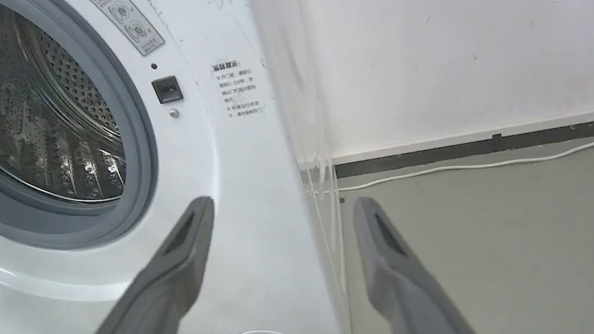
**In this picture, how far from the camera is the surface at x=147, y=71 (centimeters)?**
30.2cm.

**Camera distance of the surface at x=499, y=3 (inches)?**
About 28.6in.

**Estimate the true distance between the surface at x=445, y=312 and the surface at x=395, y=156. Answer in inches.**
34.0in or so.

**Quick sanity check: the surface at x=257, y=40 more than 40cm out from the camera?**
no

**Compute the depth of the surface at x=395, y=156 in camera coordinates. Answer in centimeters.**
The surface at x=395, y=156 sits about 90.7cm away.

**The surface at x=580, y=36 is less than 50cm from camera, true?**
no

